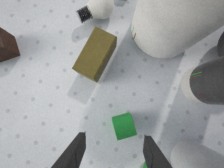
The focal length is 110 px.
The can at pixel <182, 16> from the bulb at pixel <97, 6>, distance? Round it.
0.09 m

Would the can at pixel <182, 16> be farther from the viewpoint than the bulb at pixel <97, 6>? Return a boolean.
false

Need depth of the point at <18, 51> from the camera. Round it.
0.13 m

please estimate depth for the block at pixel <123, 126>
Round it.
0.11 m

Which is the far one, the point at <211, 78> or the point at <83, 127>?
the point at <83, 127>

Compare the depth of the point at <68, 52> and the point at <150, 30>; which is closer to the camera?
the point at <150, 30>

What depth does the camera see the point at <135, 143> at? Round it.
0.12 m

